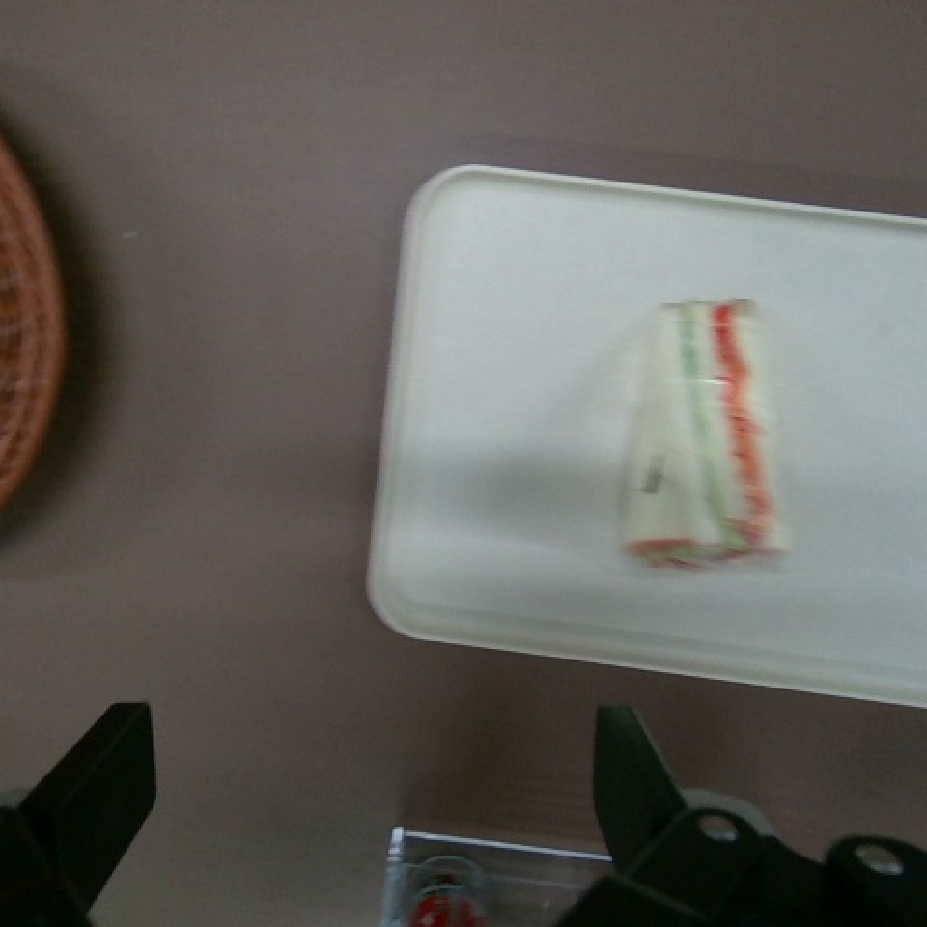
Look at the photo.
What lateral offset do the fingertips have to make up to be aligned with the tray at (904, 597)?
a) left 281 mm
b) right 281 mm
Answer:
b)
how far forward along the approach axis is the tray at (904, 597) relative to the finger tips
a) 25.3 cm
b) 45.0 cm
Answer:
a)
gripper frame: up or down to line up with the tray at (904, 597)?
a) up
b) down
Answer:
b)
